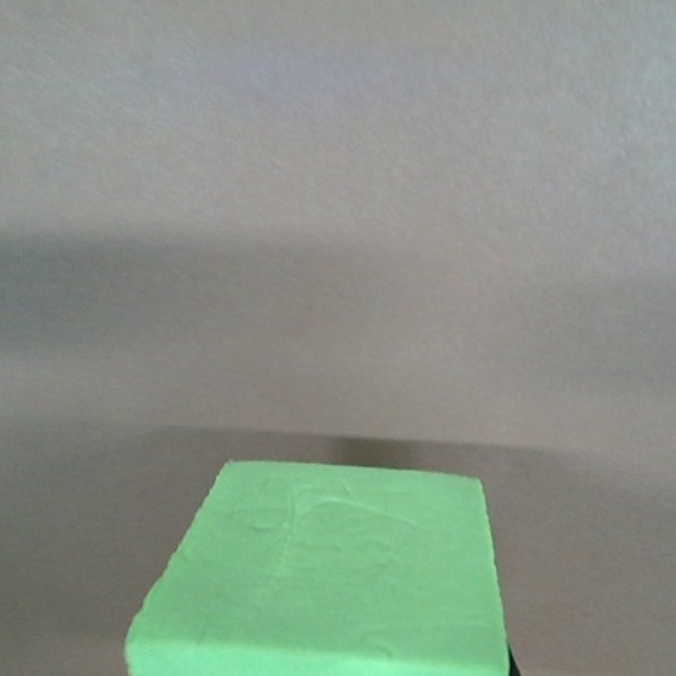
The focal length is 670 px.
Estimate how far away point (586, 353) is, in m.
0.19
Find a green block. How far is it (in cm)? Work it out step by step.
Pixel: (318, 649)
Opposite edges: (128, 633), (503, 633)
Span in pixels = 503 − 128 = 375 px
Physical span ≈ 6.0 cm
Distance = focal length × physical span / span in pixels = 670 × 6.0 / 375 = 10.7 cm
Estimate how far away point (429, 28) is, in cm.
16.6
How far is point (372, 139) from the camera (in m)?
0.17
